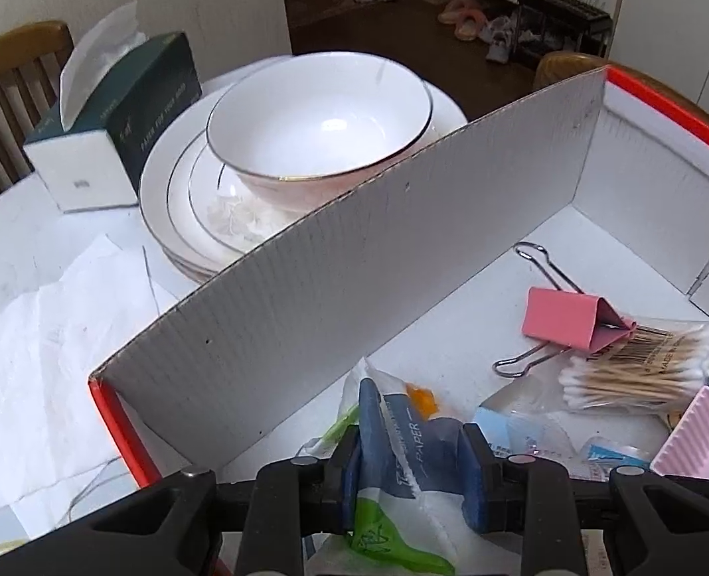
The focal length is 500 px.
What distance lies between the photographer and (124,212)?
13.65 inches

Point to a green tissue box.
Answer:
(119,123)

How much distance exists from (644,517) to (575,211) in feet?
0.89

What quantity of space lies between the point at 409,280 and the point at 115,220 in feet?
0.78

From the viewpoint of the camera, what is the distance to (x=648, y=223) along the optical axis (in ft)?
0.85

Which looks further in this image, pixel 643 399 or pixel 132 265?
pixel 132 265

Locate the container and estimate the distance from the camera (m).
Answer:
[670, 106], 0.203 m

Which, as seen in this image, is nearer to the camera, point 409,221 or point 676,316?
point 409,221

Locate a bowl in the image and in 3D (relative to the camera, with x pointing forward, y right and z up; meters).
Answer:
[322,123], at (0.277, -0.020, 0.095)

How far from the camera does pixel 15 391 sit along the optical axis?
260mm

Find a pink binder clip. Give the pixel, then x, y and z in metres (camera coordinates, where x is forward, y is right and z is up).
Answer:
(571,318), at (0.216, 0.100, -0.014)

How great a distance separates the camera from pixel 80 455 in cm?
23.4

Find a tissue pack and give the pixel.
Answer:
(398,474)

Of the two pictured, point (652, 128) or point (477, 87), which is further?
point (477, 87)

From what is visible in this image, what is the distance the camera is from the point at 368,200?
0.18 metres

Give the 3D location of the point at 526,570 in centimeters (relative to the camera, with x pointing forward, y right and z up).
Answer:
(5.9, 2.4, -4.0)

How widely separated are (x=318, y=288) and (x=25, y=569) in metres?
0.15

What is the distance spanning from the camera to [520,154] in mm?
228

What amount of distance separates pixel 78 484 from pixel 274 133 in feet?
0.73

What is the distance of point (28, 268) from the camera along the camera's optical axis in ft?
1.07

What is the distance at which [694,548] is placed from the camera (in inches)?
2.08

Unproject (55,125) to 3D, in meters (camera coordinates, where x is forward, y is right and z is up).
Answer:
(0.305, -0.222, 0.121)
